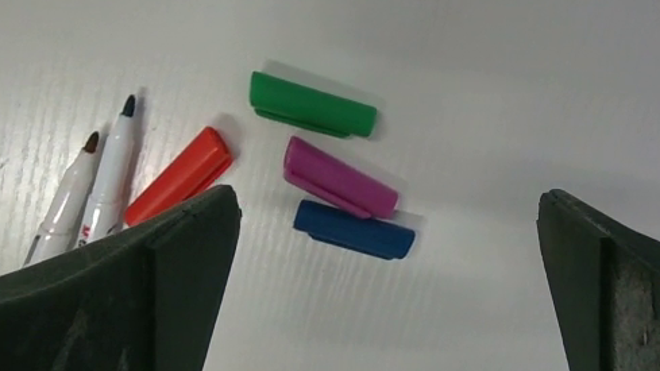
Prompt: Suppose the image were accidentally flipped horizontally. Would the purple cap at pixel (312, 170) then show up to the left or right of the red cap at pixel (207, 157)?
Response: Left.

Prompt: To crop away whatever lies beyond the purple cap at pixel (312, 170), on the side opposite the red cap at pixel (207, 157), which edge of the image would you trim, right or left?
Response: Right.

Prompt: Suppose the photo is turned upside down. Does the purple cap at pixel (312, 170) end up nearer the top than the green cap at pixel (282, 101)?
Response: Yes.

